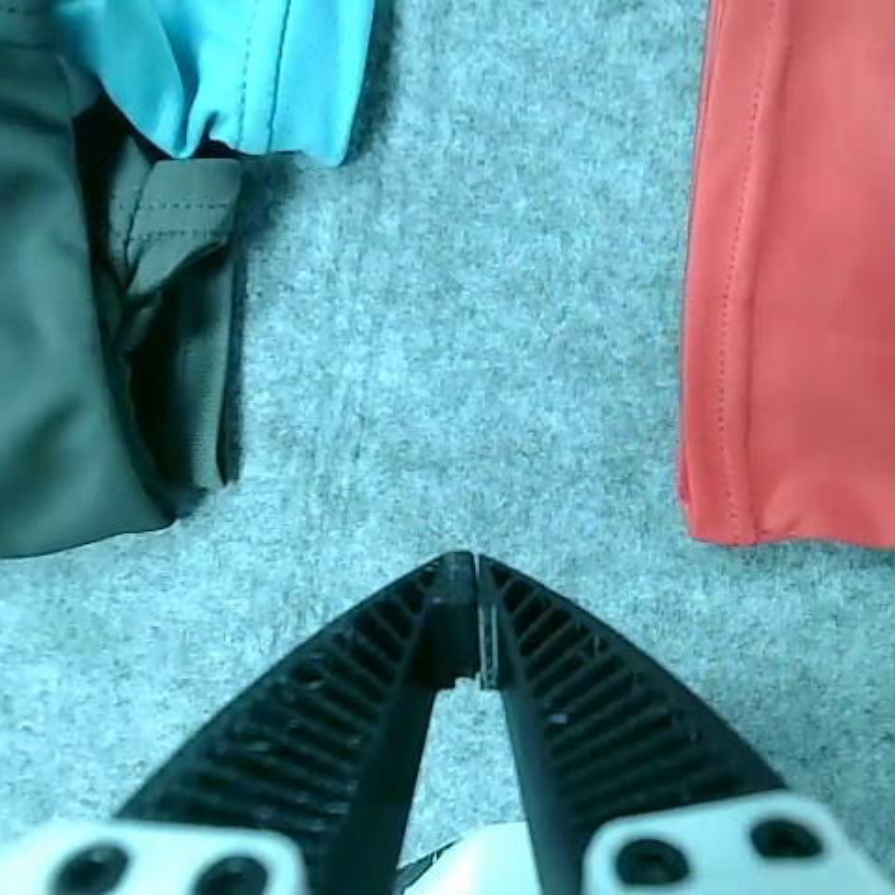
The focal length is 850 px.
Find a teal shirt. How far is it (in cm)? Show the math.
Location: (232, 66)
Edges: (101, 82), (360, 82)
Size in pixels = 360 - 101 = 259 px
Real size: about 5.6 cm
Distance from the camera = focal length * real size / size in pixels = 850 * 5.6 / 259 = 18.4 cm
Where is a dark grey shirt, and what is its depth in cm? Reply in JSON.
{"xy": [27, 319], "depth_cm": 18.5}
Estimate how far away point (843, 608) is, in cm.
21.9
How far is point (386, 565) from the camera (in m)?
0.226
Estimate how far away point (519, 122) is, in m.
0.211
